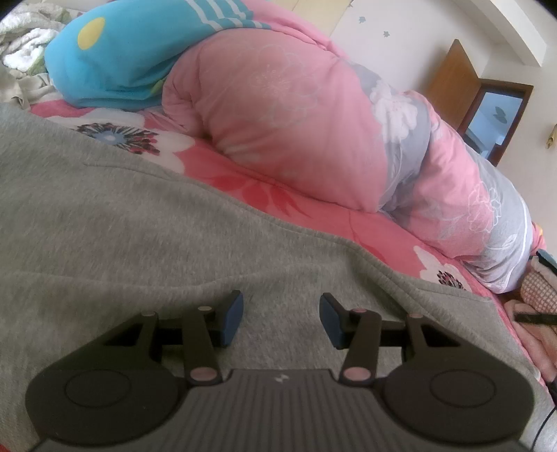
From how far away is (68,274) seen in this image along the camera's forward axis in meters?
0.099

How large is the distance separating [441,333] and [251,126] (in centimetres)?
31.7

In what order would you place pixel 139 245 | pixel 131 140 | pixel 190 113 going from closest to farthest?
1. pixel 139 245
2. pixel 131 140
3. pixel 190 113

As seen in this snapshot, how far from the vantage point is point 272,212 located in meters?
0.304

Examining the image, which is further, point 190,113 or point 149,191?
point 190,113

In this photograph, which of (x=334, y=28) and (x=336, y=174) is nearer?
(x=336, y=174)

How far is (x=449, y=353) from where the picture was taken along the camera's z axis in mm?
61

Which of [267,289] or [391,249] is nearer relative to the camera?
[267,289]

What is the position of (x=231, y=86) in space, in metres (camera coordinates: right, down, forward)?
(-0.062, -0.193, 0.291)

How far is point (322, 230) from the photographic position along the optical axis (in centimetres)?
32.6

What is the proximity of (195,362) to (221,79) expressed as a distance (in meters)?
0.330

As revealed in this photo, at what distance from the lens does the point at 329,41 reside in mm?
388

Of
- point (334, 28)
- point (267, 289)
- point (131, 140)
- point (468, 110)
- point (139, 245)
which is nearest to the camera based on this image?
point (139, 245)

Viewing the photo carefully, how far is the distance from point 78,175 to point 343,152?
1.066 ft

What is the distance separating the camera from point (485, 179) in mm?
413

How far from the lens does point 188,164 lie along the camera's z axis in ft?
0.991

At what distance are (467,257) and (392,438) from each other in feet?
2.018

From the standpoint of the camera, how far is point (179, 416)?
44 mm

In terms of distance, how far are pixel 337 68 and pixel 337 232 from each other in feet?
0.861

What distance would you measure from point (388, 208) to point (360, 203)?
0.132 meters

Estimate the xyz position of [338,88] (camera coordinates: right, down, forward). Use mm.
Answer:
(87, -220, 333)

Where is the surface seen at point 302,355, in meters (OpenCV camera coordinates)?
(0.013, 0.069, 0.138)

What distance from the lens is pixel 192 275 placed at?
14.6 centimetres
